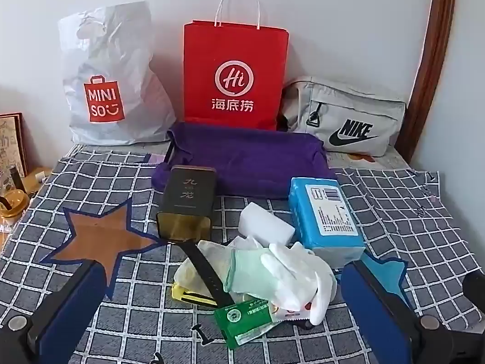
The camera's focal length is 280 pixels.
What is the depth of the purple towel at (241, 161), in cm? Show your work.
Real size ≈ 34.5 cm
Edge pixels: (166, 156), (327, 167)
Apparent size = sqrt((327 - 166)^2 + (167 - 156)^2) = 161 px
Depth = focal length * real size / apparent size = 280 * 34.5 / 161 = 60.0 cm
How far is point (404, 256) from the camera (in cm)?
41.2
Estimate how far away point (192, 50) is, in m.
0.56
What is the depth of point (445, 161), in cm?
64.9
